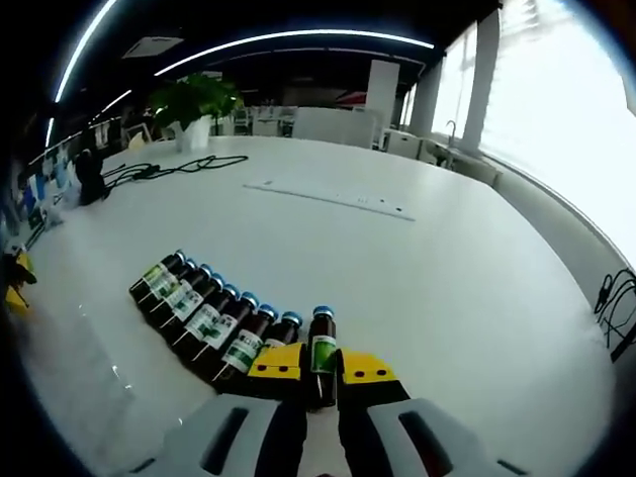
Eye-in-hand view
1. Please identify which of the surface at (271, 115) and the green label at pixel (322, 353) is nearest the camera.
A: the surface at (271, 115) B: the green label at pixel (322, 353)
B
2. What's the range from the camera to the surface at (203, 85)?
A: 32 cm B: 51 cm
B
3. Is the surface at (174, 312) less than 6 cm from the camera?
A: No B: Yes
A
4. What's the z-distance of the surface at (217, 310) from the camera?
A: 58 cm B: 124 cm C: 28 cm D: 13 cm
D
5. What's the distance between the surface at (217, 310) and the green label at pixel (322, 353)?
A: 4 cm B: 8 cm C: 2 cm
B
